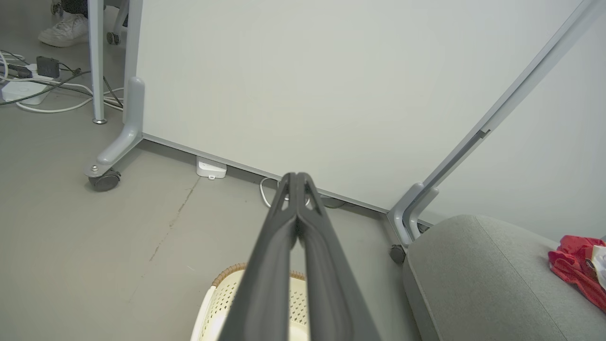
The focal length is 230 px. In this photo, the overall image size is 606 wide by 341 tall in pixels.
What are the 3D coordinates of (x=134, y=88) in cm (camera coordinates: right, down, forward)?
(-44.7, -19.9, 60.7)

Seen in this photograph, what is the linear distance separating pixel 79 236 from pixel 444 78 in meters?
0.965

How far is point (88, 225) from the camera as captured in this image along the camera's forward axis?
50.4 centimetres

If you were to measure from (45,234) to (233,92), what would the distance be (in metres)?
0.520

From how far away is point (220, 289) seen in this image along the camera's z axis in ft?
1.325

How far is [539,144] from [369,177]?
585mm

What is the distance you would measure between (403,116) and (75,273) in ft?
2.826

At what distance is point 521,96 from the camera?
0.659 metres

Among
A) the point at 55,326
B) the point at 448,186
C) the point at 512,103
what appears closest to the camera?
the point at 55,326

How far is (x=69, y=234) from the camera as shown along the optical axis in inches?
18.61

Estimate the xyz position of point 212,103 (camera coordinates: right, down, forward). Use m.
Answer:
(-0.250, -0.168, 0.648)

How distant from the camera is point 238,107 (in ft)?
2.152

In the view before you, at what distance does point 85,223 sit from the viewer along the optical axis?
1.652 ft

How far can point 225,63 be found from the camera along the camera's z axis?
1.929ft

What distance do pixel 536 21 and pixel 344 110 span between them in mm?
524

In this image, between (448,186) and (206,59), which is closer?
(206,59)

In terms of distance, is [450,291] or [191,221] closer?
[450,291]

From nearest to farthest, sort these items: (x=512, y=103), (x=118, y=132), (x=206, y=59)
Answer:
(x=206, y=59), (x=512, y=103), (x=118, y=132)

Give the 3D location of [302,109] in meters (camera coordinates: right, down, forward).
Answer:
(0.004, -0.155, 0.664)

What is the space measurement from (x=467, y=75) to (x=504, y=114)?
0.211 metres

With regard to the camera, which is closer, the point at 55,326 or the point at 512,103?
the point at 55,326

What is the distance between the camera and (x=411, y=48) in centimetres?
57.8

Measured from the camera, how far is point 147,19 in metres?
0.528
